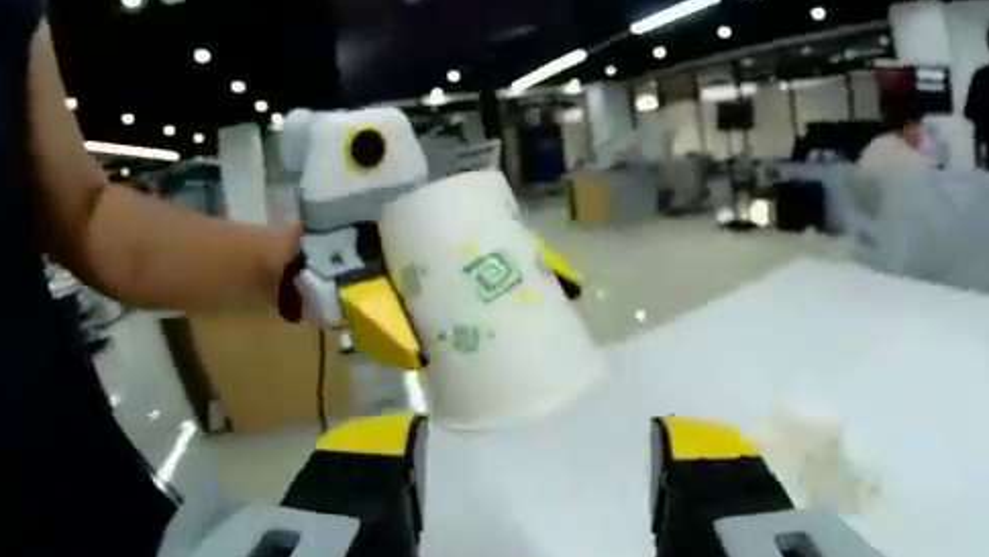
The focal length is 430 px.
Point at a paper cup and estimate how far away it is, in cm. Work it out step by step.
Position in the image: (508, 351)
Endpoints: (451, 176), (527, 420)
Apparent size = sqrt((527 - 451)^2 + (420 - 176)^2) = 256 px
Physical size ≈ 8.6 cm
Depth = focal length * physical size / apparent size = 430 * 8.6 / 256 = 14.4 cm
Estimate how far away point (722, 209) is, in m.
5.589
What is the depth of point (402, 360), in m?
0.131
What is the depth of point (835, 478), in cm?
27.6
